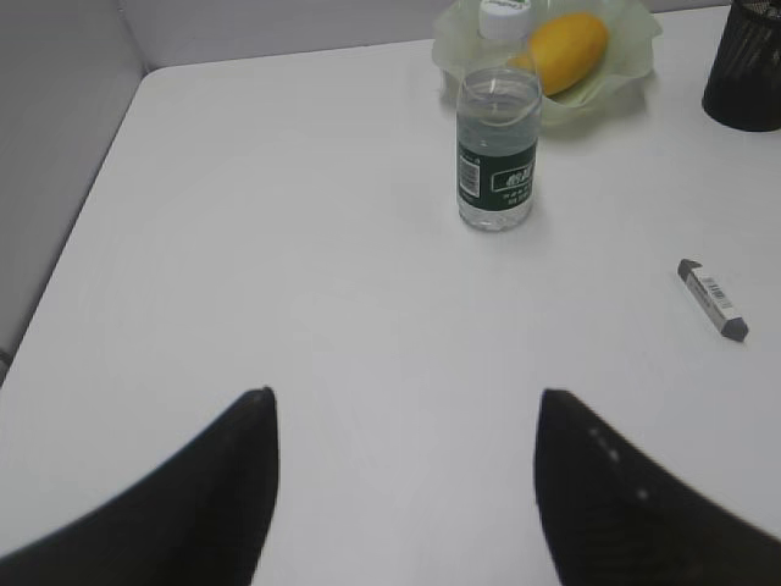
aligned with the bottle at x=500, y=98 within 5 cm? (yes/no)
No.

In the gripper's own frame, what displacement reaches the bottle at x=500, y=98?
6.8 cm to the right / 4.0 cm up / 31.3 cm forward.

